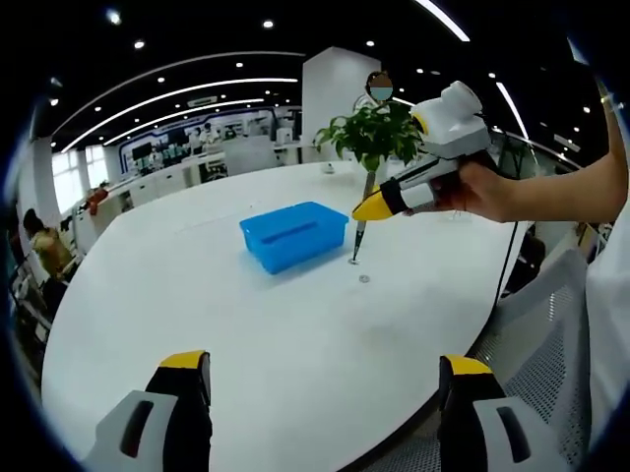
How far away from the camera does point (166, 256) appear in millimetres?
358

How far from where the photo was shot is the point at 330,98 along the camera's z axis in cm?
258.8

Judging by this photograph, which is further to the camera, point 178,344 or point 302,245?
point 302,245

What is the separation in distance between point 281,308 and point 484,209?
0.283 meters

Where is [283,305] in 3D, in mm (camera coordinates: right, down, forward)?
(-56, 68, 265)

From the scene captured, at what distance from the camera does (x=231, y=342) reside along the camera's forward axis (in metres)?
0.212

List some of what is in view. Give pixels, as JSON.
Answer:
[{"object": "container", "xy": [294, 233]}]

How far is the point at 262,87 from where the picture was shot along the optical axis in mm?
3760

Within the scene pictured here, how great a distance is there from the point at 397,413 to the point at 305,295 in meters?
0.192

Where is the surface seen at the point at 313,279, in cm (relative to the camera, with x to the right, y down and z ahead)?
(-1.8, 3.8, 30.9)

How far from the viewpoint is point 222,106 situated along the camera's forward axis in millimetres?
3736

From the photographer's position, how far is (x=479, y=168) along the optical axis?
0.153m

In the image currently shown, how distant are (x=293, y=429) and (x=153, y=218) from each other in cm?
77.4

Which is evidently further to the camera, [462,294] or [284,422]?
[462,294]

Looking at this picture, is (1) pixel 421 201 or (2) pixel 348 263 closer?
(1) pixel 421 201

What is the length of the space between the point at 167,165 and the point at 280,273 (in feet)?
17.870

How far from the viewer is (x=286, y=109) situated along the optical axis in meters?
4.292

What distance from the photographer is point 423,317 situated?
0.802 feet
